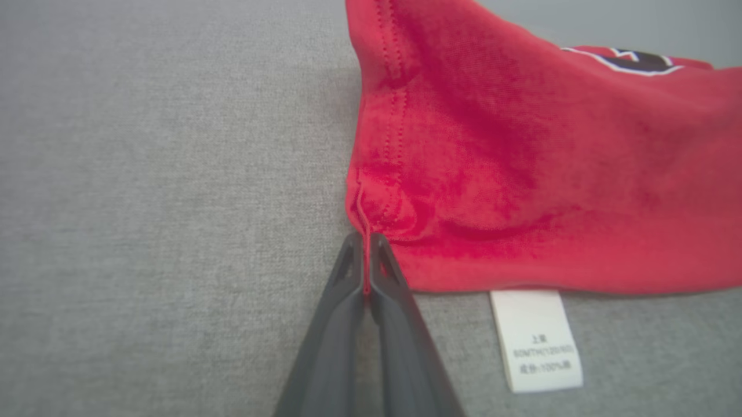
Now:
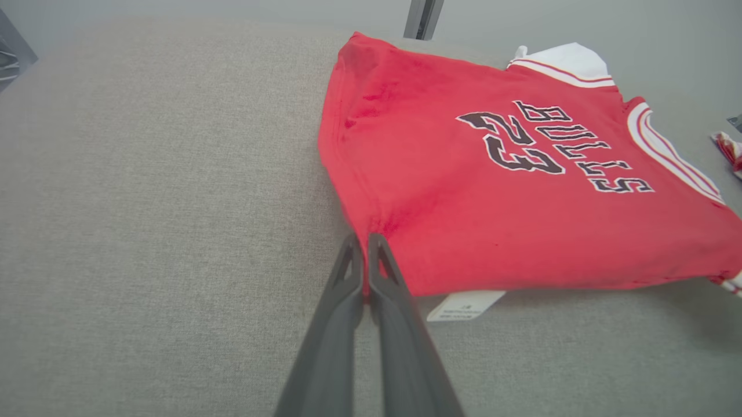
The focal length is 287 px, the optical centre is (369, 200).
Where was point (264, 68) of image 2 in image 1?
[137, 47]
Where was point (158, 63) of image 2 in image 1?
out of view
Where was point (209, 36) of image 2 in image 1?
[62, 14]
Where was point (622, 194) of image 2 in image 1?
out of view
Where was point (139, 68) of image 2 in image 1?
out of view
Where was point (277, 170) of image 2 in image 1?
[113, 267]
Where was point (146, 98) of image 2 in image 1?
out of view
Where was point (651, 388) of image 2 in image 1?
out of view
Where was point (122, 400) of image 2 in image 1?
out of view
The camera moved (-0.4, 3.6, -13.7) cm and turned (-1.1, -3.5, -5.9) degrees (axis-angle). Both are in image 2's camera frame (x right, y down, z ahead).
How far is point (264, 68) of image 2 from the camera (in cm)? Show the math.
Same point in image 1: (137, 47)
Lens distortion: too large to triangulate
Estimated depth ≈ 30.9 cm
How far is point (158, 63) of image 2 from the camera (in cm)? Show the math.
Same point in image 1: out of view, so can't triangulate
Estimated depth ≈ 29.9 cm
